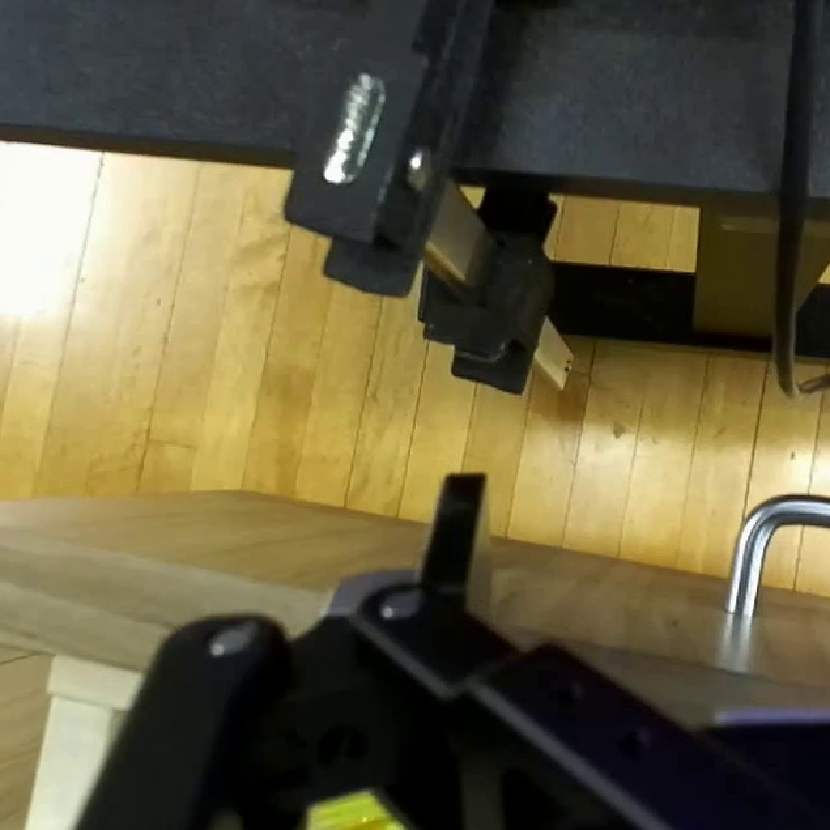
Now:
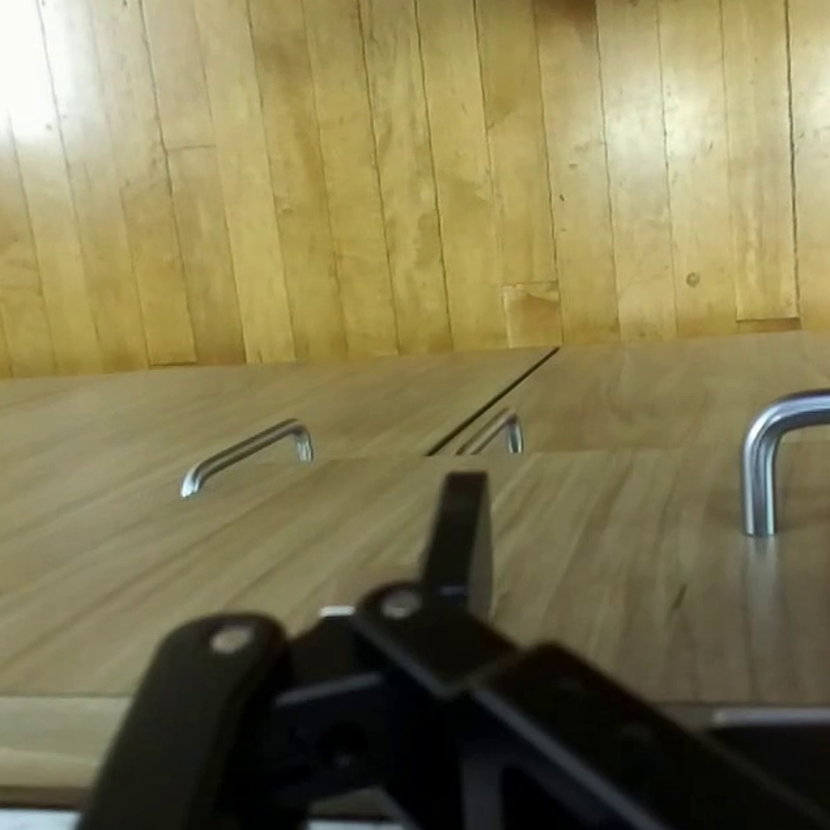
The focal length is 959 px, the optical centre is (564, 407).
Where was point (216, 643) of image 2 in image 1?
on the gripper
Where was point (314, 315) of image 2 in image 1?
hidden
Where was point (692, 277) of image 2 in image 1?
hidden
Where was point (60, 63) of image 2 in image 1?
[78, 335]
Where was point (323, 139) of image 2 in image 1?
[300, 471]
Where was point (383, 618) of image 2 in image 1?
on the gripper
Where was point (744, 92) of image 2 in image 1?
[695, 539]
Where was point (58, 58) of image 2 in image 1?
[77, 330]
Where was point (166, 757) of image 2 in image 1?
on the gripper
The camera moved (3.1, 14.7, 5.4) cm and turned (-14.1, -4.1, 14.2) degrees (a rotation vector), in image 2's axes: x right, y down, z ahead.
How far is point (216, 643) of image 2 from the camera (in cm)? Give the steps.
In image 1: it moves with the camera, so can't triangulate
Estimated depth ≈ 10.6 cm
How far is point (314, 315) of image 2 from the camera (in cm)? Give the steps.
In image 1: hidden, so can't triangulate
Estimated depth ≈ 100.3 cm
